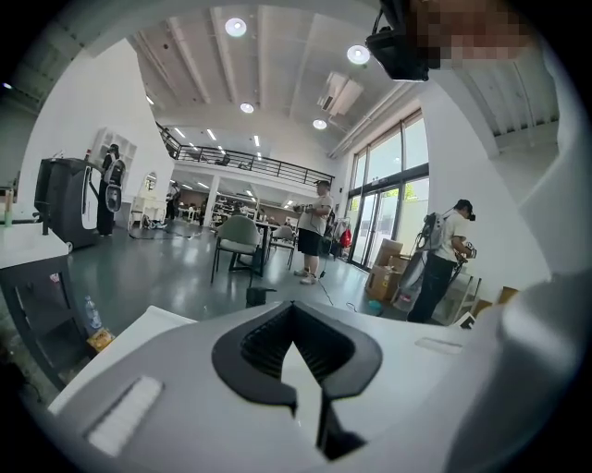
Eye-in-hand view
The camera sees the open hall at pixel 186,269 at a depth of 152 centimeters.
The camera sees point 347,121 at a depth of 453 centimeters.
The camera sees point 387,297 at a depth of 180 centimeters.
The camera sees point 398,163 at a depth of 306 centimeters.
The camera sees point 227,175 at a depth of 561 centimeters.
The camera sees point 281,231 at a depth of 281 centimeters.
